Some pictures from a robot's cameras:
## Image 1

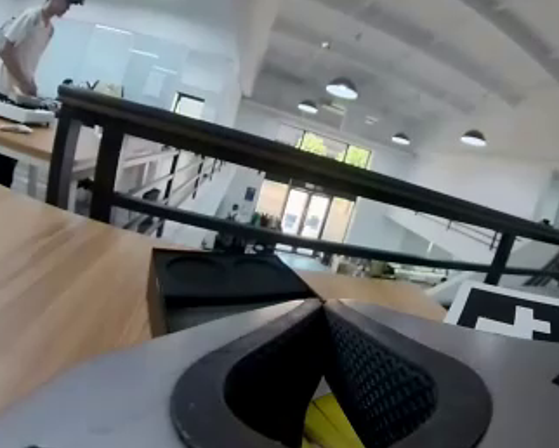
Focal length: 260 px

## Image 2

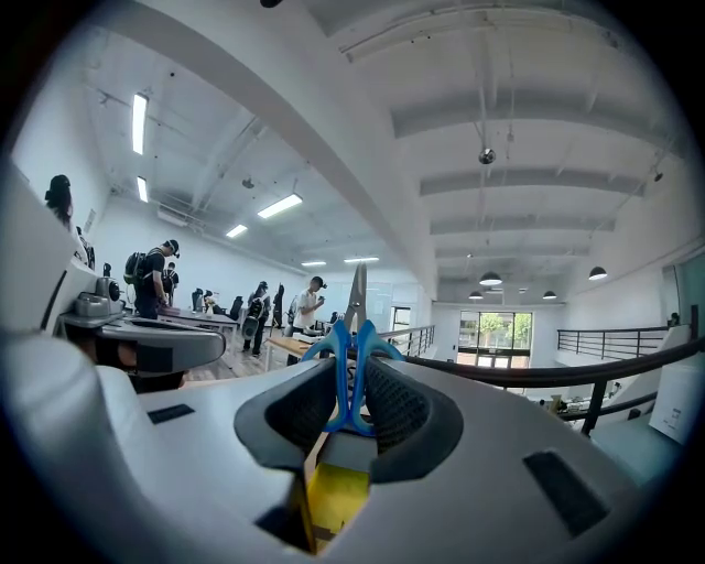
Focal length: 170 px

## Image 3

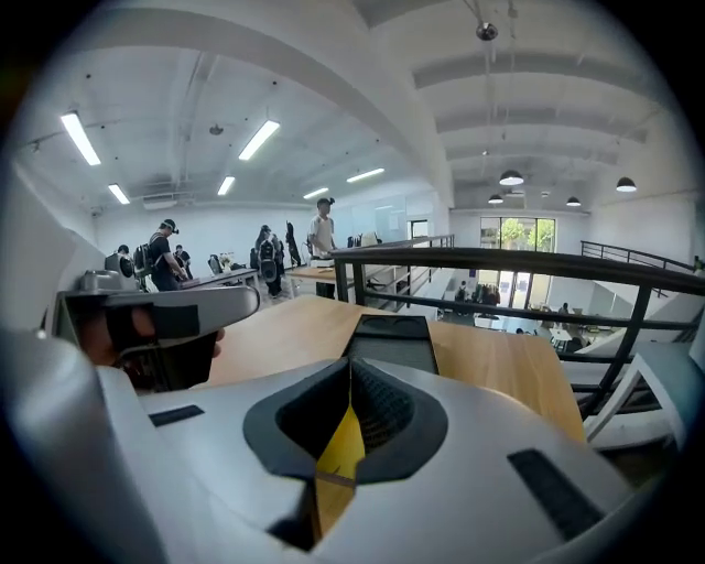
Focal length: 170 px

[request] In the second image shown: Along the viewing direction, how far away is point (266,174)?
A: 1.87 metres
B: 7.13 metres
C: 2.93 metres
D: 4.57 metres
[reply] C
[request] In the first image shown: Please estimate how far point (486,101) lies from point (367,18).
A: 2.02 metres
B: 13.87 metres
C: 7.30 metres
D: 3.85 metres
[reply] D
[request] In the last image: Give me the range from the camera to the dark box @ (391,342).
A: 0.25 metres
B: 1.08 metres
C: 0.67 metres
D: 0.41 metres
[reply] D
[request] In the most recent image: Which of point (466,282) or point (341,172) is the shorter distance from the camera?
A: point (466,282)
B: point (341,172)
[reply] B
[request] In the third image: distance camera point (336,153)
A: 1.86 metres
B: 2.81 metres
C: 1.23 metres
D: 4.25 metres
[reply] D
